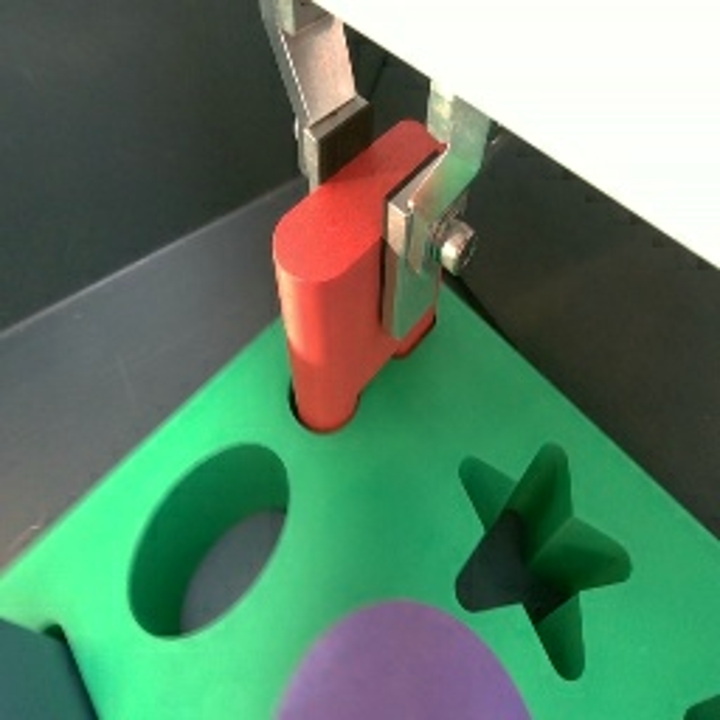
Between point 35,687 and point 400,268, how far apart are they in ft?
0.387

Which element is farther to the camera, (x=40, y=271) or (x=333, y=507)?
(x=40, y=271)

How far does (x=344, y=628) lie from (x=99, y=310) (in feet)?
0.731

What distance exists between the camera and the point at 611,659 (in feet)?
0.413

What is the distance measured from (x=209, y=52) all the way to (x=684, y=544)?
26.7cm

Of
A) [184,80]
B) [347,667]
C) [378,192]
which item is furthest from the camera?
[184,80]

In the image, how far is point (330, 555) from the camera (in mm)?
138

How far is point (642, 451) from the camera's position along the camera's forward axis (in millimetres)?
190

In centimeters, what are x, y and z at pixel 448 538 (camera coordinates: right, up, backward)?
(3.1, -4.3, -14.1)

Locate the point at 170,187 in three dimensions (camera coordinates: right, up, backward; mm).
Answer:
(-106, 76, -254)

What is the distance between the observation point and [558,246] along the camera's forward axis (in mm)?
216

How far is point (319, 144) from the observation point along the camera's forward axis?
0.124 meters

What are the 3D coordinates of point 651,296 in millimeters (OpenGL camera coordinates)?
(131, 21, -190)

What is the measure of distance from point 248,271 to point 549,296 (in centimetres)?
16.5

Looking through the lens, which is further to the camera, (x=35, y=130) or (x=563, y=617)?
(x=35, y=130)

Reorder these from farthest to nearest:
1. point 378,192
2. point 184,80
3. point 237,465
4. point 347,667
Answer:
point 184,80
point 237,465
point 378,192
point 347,667

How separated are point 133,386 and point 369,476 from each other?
0.460ft

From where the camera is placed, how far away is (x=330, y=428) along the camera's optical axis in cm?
15.8

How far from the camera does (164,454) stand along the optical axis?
15.3 cm

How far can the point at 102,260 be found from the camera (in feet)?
0.826

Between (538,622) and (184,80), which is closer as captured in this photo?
(538,622)

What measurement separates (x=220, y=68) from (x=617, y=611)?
258 mm

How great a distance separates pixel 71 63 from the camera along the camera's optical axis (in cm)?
20.7
